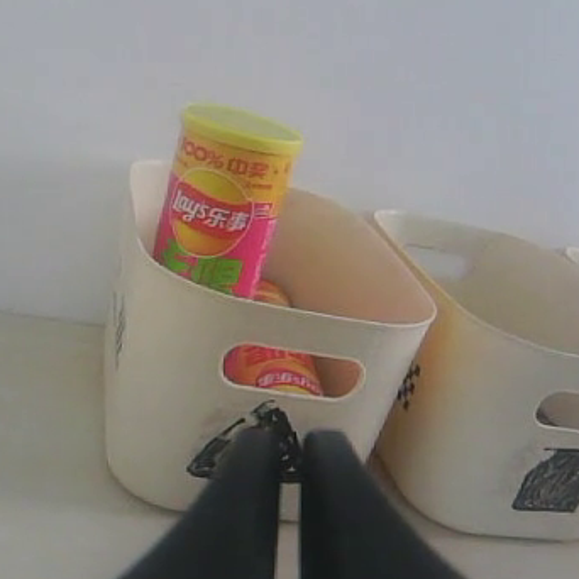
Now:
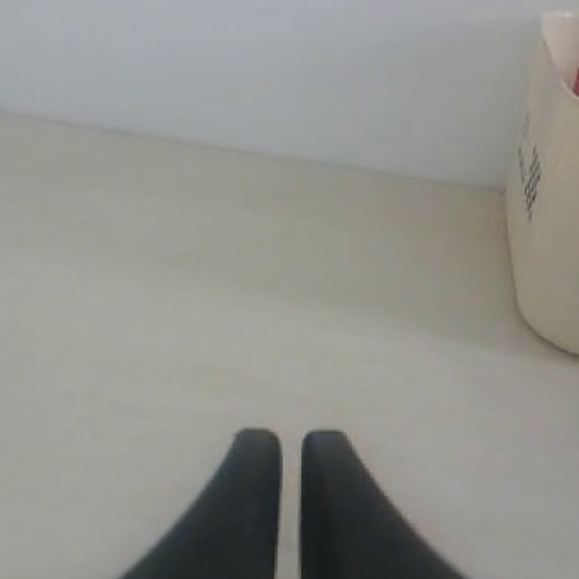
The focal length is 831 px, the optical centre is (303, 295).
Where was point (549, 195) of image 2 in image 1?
[130, 348]
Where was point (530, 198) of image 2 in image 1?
[118, 346]
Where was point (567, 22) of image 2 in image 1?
[156, 171]
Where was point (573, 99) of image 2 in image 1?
[148, 260]
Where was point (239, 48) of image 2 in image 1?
out of view
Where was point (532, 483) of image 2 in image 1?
out of view
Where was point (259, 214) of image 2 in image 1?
out of view
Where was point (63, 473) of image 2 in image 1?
out of view
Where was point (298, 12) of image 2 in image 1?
out of view
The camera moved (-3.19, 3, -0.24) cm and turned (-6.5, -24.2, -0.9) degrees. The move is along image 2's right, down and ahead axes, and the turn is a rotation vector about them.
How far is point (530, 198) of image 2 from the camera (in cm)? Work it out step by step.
In image 1: (118, 346)
Lens distortion: small
With the camera's turn undone = (118, 346) rotated by (6.5, 24.2, 0.9) degrees = (475, 250)
Parallax in x = 475 - 530 = -55 px
Pixels from centre = 475 - 303 = 172 px
Depth = (focal length × move right - pixels from centre × move ahead) / parallax = (831 × (-3.19) - 172 × (-0.24)) / (-55) = (-2650.89 - (-41.28)) / (-55) = -2609.61 / (-55) = 47.4 cm
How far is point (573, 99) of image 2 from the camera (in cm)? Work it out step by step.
In image 1: (148, 260)
Lens distortion: small
With the camera's turn undone = (148, 260) rotated by (6.5, 24.2, 0.9) degrees = (507, 163)
Parallax in x = 507 - 573 = -66 px
Pixels from centre = 507 - 303 = 204 px
Depth = (focal length × move right - pixels from centre × move ahead) / parallax = (831 × (-3.19) - 204 × (-0.24)) / (-66) = (-2650.89 - (-48.96)) / (-66) = -2601.93 / (-66) = 39.4 cm
